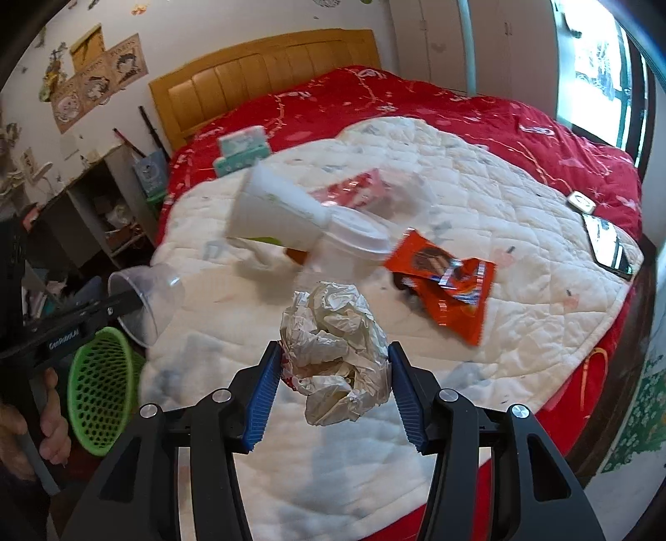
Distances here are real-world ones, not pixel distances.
- pixel 144,248 → pixel 169,251 length: 150 centimetres
- depth order pixel 260,142 vs pixel 240,367 - farther: pixel 260,142
- pixel 498,439 camera range: 6 centimetres
- direct distance pixel 218,447–pixel 371,444: 13 centimetres
